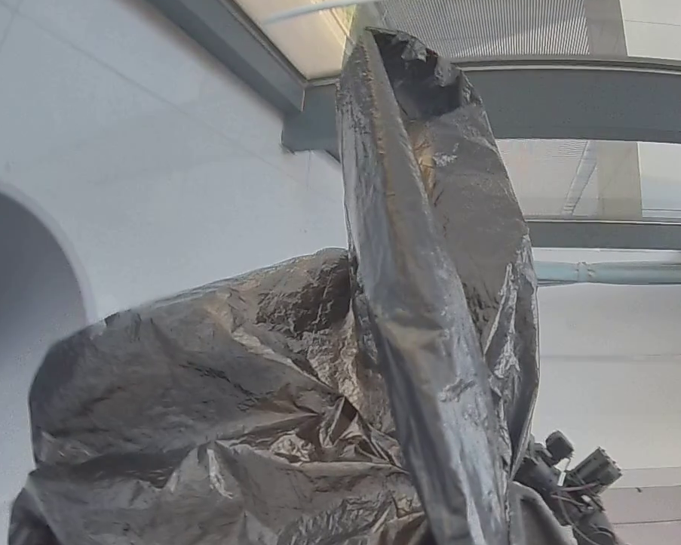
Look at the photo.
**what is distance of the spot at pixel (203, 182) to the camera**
That's 73.5 cm.

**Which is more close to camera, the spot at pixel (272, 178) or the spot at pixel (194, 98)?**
The spot at pixel (194, 98) is closest.

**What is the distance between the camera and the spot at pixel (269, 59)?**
Maybe 77.8 cm.

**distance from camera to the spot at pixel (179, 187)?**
It's roughly 68.7 cm from the lens.

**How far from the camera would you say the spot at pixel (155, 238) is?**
It's about 64.8 cm away.

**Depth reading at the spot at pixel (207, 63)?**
70.2 cm, roughly.

